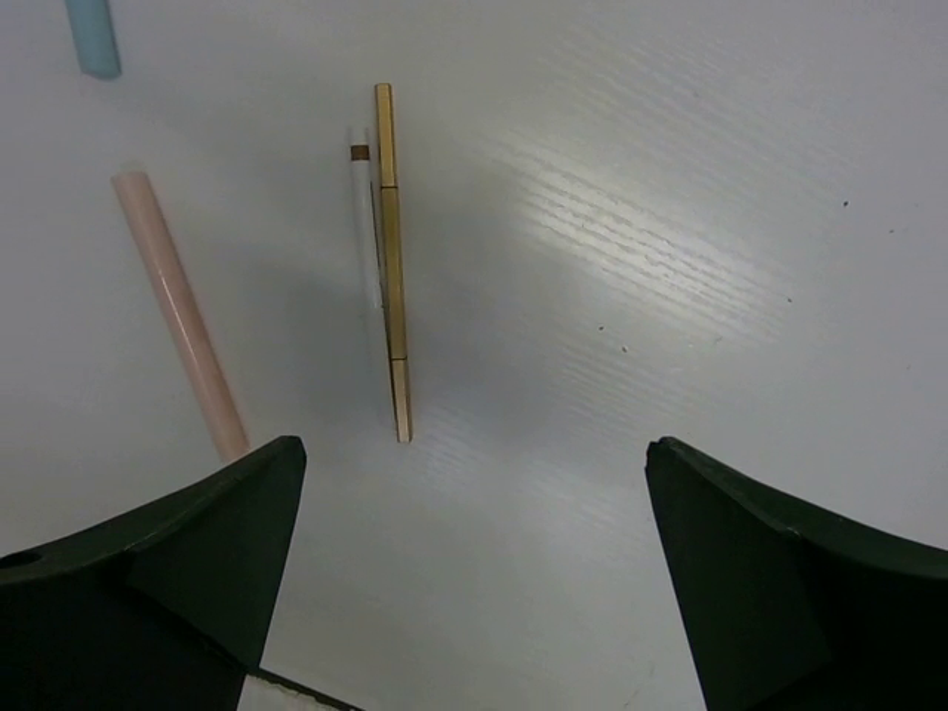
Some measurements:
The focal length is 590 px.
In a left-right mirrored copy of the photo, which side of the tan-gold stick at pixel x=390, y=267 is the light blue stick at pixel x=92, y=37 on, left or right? right
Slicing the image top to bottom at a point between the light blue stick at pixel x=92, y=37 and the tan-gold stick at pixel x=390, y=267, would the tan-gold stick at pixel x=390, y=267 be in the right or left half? right
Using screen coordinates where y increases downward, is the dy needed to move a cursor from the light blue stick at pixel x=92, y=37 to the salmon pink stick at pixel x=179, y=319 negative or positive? positive
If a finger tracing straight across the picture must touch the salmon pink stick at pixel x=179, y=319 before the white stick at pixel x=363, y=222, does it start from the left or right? left
